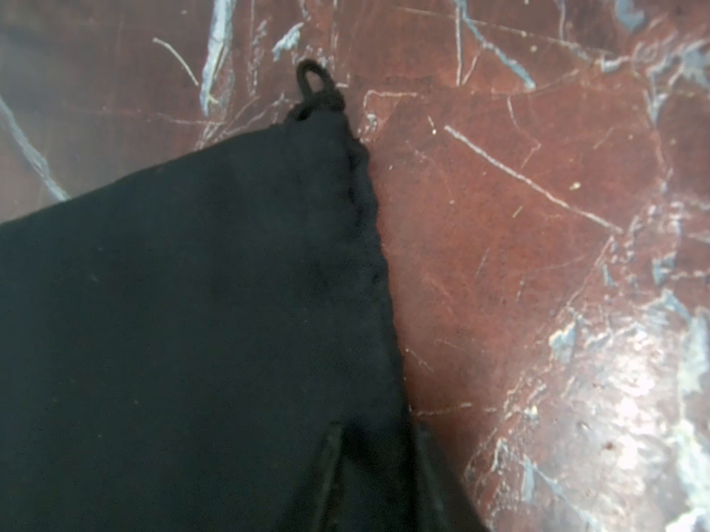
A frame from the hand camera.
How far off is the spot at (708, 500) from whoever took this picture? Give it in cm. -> 7.5 cm
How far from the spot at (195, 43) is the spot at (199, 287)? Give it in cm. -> 9.9 cm
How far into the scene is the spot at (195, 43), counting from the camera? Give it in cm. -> 13.4 cm
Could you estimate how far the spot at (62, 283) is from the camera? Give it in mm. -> 145 mm
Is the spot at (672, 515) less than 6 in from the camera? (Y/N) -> Y
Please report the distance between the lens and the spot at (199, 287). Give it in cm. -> 12.1 cm
